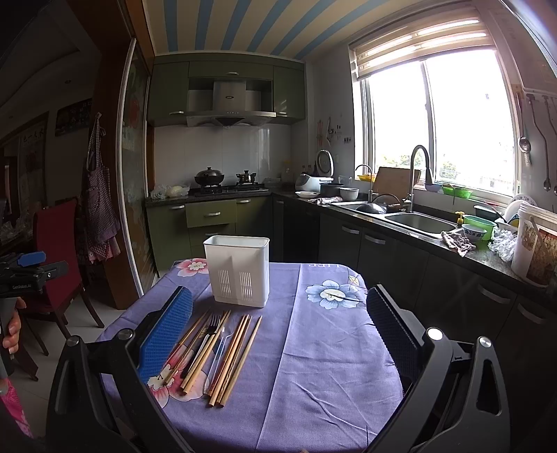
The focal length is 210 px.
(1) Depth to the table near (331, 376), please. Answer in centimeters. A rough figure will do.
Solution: 29 cm
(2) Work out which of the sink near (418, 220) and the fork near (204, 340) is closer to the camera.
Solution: the fork
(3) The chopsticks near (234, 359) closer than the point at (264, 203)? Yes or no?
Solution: yes
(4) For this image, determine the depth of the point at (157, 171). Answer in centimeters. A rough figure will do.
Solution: 217 cm
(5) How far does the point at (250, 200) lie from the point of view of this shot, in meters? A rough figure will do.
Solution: 2.10 m
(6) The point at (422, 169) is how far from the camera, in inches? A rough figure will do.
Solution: 48 in
